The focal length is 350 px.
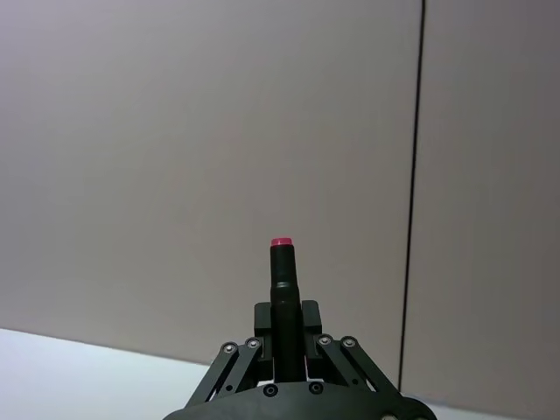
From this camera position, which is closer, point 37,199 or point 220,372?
point 220,372

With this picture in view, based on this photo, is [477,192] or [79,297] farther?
[79,297]

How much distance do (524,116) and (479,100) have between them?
0.149 feet

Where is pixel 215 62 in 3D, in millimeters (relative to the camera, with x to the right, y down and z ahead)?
(-76, -180, 418)

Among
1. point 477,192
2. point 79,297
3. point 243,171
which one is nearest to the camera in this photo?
point 477,192

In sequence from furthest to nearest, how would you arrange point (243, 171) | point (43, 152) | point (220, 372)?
point (43, 152)
point (243, 171)
point (220, 372)

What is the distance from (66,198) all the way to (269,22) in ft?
1.338

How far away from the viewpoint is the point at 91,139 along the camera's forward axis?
500 mm

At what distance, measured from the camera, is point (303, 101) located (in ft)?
1.312

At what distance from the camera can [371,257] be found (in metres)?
0.423

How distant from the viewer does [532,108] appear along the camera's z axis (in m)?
0.335

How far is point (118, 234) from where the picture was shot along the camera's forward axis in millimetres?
533

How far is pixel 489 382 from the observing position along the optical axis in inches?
16.45

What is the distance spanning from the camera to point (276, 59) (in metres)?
0.397

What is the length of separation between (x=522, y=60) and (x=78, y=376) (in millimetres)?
693

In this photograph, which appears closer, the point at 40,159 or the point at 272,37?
the point at 272,37

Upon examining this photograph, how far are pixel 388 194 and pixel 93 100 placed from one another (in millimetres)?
420

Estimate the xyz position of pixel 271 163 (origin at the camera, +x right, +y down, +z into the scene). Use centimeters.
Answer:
(-0.8, -5.9, 43.0)

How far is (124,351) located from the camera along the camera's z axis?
22.65 inches

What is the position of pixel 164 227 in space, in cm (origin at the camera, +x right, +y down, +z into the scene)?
(-16.7, 2.4, 50.4)

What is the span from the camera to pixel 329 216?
1.396 feet

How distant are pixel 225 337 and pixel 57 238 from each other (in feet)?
1.072

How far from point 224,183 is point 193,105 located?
10.7 cm
